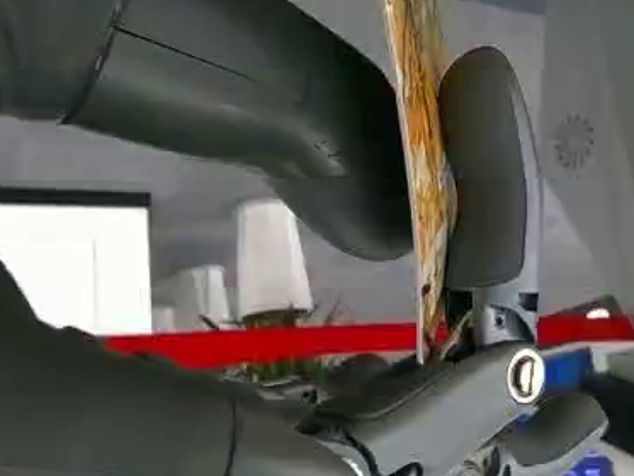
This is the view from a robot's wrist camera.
Measure the spot at pixel (x=633, y=430) to the spot at pixel (x=288, y=320), straight line. Measure in centimeters.
=> 193.7
What is the depth value of the spot at pixel (x=262, y=252)? Measure in centimeters.
=> 285.3
Work out how far the spot at pixel (x=466, y=31) is from the spot at pixel (x=621, y=252). Measure in centimeters.
=> 91.5
Along the viewing direction, how far away is the spot at pixel (x=621, y=252)? Measure in centimeters.
=> 108.1
Depth of the spot at pixel (x=604, y=164) from the viewer? Measure in centimeters.
=> 111.4
Please tell me the depth of the spot at pixel (x=633, y=430) as seen from the camera. Measure in centimeters.
=> 95.6
I'd like the distance from the camera to the spot at pixel (x=288, y=320). Measure in centimeters.
=> 281.8
Checking: how far is the spot at pixel (x=466, y=31) from my camera right now? Measure in centimeters.
=> 181.2
